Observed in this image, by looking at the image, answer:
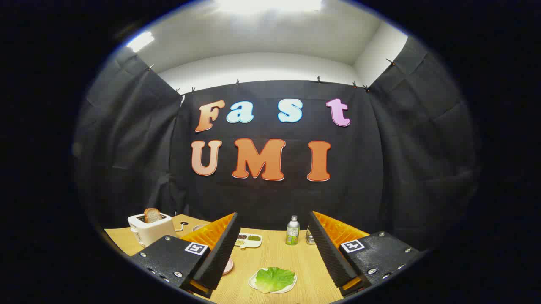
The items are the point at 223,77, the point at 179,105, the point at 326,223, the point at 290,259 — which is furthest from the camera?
the point at 223,77

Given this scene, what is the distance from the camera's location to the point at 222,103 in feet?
3.685

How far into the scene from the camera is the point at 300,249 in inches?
19.75

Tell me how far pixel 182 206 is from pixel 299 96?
1.519 metres

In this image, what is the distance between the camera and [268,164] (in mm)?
932

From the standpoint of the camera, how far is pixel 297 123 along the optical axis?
961mm

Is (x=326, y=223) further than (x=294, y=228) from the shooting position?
No

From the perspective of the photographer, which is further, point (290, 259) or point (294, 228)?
point (294, 228)

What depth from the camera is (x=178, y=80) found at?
60.18 inches

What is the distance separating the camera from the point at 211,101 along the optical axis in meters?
1.158

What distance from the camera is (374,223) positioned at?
70.5 cm

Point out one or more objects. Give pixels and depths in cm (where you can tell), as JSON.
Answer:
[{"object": "leafy greens", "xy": [274, 278]}, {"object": "bread slice", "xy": [152, 215]}, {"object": "wooden table", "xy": [274, 249], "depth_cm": 51.7}]

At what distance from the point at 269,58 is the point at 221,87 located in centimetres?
103.0

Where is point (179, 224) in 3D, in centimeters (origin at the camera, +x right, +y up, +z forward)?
(-62.3, -50.6, 64.0)

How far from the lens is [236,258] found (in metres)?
0.407

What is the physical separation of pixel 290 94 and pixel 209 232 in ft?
3.818

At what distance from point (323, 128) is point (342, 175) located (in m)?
0.397

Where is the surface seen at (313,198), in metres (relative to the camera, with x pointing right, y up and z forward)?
(0.258, -0.308, 0.851)
